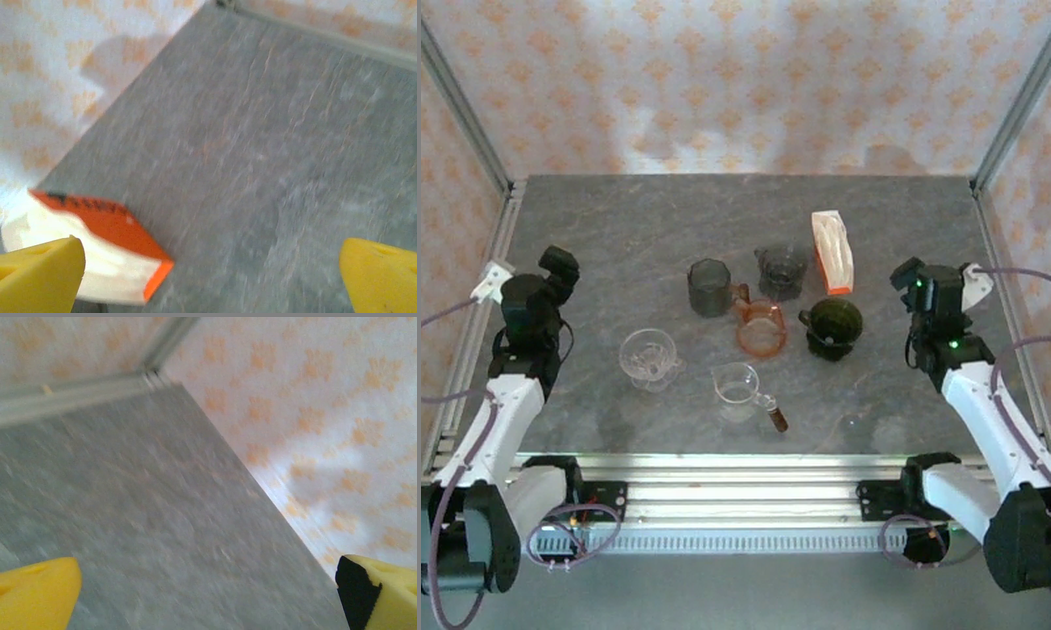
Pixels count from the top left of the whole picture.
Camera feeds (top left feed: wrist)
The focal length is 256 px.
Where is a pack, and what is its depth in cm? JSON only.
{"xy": [98, 251], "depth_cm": 24.2}
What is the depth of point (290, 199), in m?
0.261
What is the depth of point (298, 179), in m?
0.267
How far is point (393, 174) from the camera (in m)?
0.227
